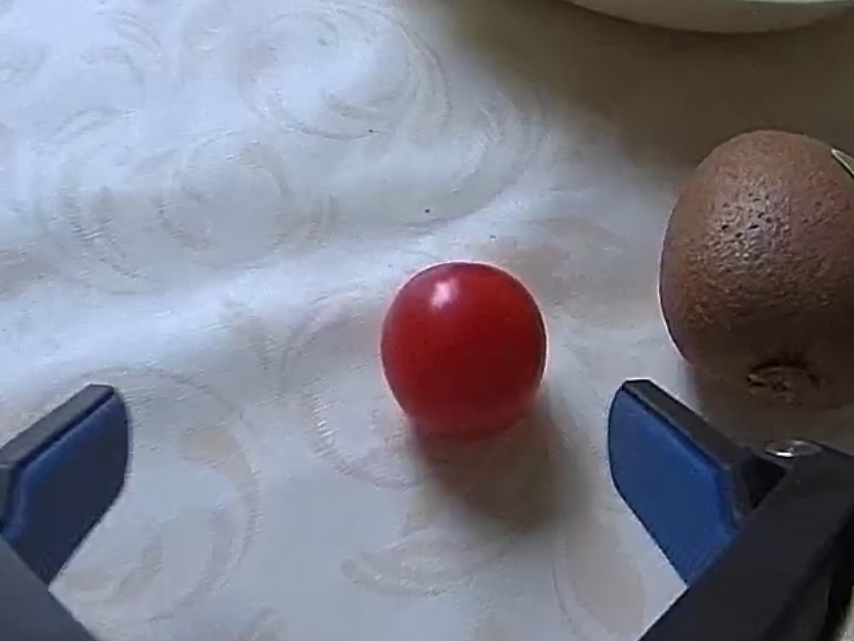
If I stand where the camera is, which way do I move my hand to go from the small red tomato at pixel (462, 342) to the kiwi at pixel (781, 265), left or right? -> right
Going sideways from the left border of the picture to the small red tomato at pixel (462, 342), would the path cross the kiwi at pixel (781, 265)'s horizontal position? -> no
